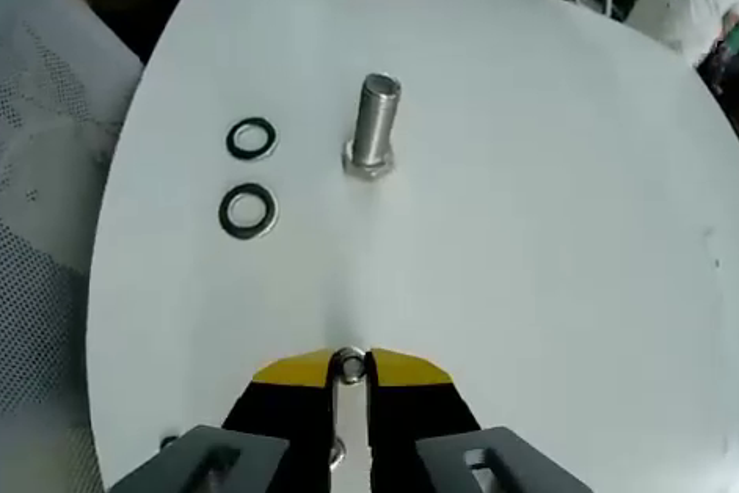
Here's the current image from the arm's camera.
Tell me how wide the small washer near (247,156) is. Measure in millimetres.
~35 mm
